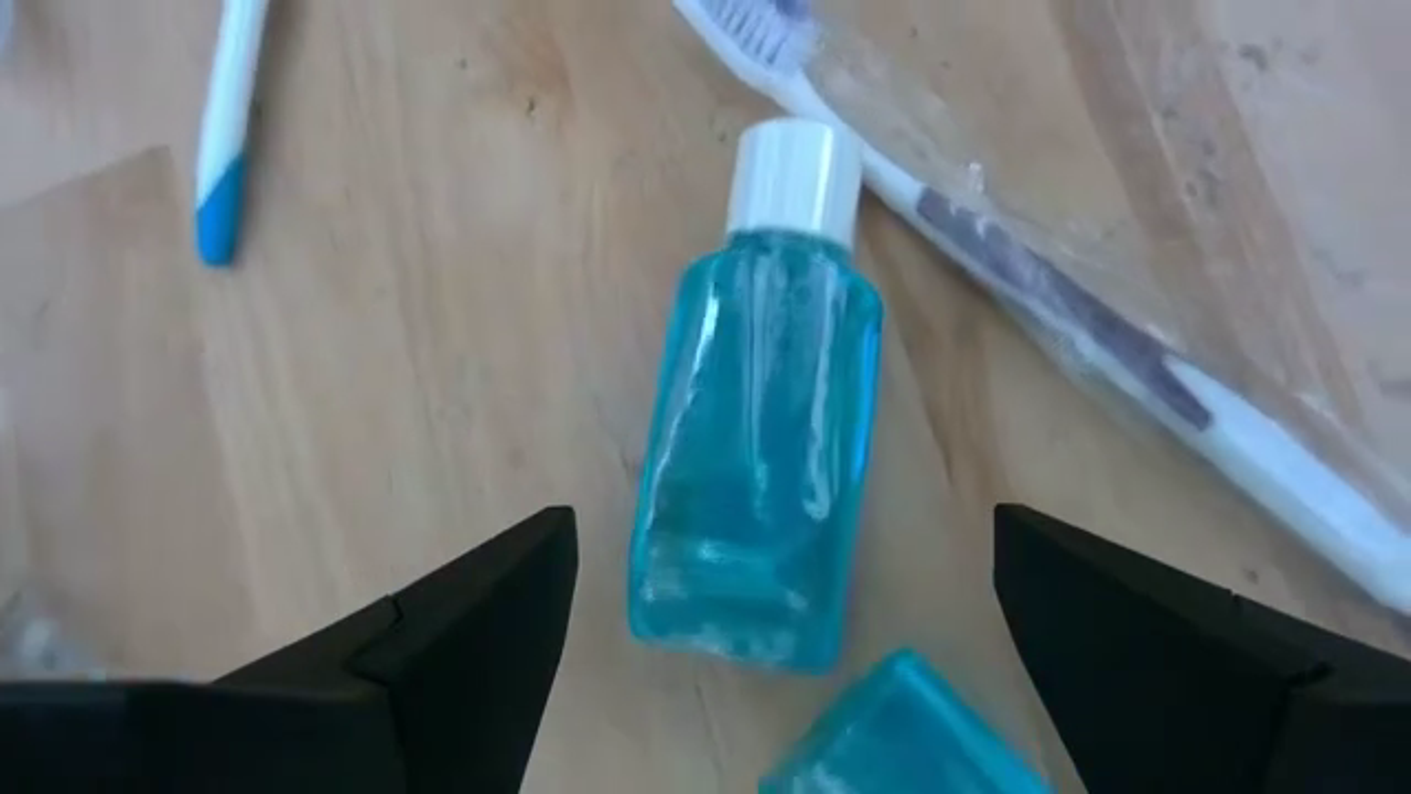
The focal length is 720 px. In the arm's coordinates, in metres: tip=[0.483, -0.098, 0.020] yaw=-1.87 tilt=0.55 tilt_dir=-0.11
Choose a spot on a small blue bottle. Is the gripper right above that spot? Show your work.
Small blue bottle: at (761, 422)
Spot straight below the gripper: (777, 528)
Offset right in the picture ≈ -0.002 m
Offset up in the picture ≈ 0.016 m
Picture right, in the arm's axes = (cos(yaw), sin(yaw)) = (cos(-1.87), sin(-1.87)) = (-0.295, -0.956)
Picture up, in the arm's axes = (-sin(yaw), cos(yaw)) = (0.956, -0.295)
Move = offset right × picture right + offset up × picture up = -0.002 × (-0.295, -0.956) + 0.016 × (0.956, -0.295) = (0.016, -0.003) m
New position = tip + move = (0.483, -0.098) + (0.016, -0.003) = (0.499, -0.101) m
Distance to move = √(0.016² + (-0.003)²) = 0.016 m
Lined up (within 0.02 m)? 0.016 < 0.02, so yes
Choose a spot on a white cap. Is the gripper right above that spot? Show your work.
White cap: at (796, 188)
Spot straight below the gripper: (777, 528)
Offset right in the picture ≈ 0.004 m
Offset up in the picture ≈ 0.057 m
Picture right, in the arm's axes = (cos(yaw), sin(yaw)) = (cos(-1.87), sin(-1.87)) = (-0.295, -0.956)
Picture up, in the arm's axes = (-sin(yaw), cos(yaw)) = (0.956, -0.295)
Move = offset right × picture right + offset up × picture up = 0.004 × (-0.295, -0.956) + 0.057 × (0.956, -0.295) = (0.053, -0.021) m
New position = tip + move = (0.483, -0.098) + (0.053, -0.021) = (0.536, -0.119) m
Distance to move = √(0.053² + (-0.021)²) = 0.057 m
Lined up (within 0.02 m)? 0.057 ≥ 0.02, so no
